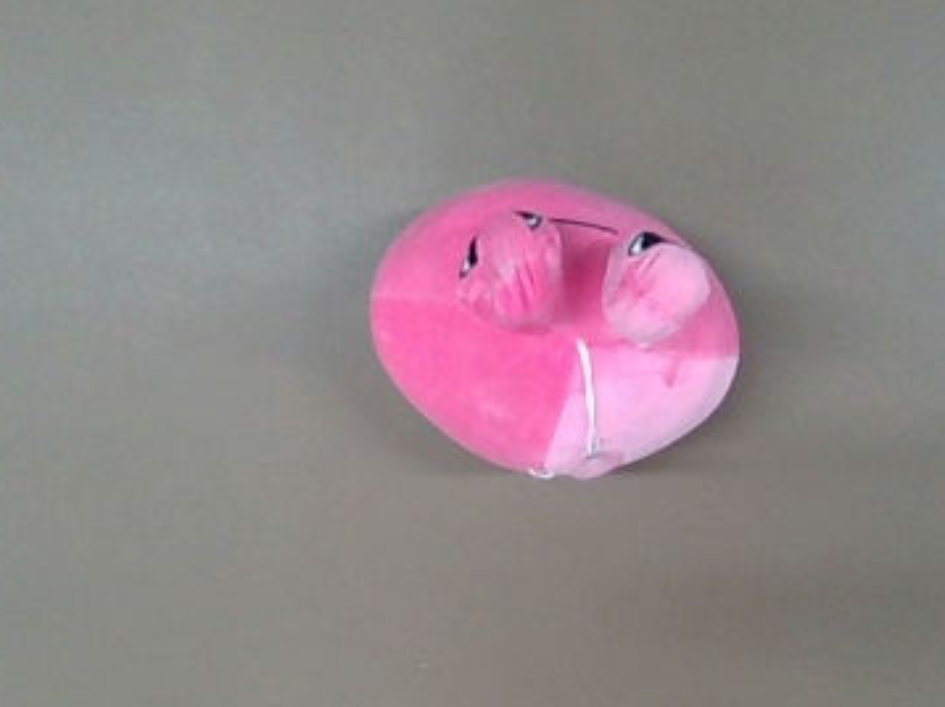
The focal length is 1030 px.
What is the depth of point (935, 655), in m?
0.633
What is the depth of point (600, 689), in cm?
64.3
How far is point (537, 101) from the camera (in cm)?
58.2
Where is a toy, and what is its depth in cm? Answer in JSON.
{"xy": [550, 323], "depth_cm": 46.8}
